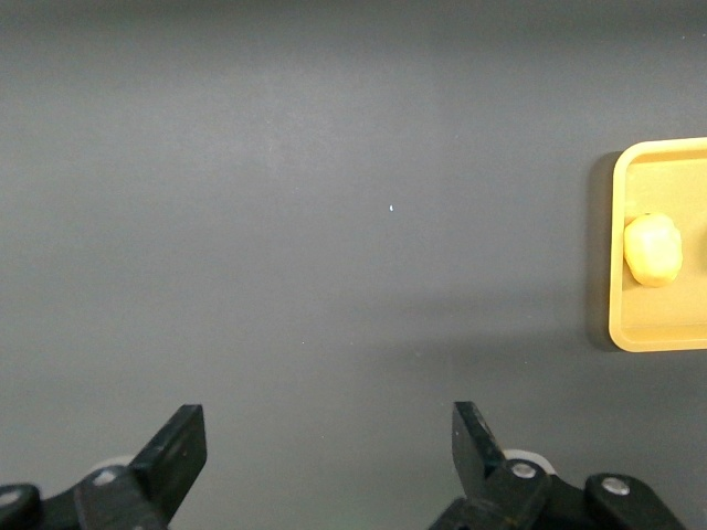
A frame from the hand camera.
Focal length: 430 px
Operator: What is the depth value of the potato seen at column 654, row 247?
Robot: 49.7cm from the camera.
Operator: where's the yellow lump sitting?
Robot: in the yellow tray
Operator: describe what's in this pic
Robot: A gripper's two black fingers reach in from the bottom over a plain grey surface, with a yellow tray holding a yellow potato-like lump at the right edge.
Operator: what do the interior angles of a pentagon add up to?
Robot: They add up to 540 degrees.
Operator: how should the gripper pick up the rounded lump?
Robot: Close the fingers gently around its sides and lift straight up, keeping clear of the raised rim around it.
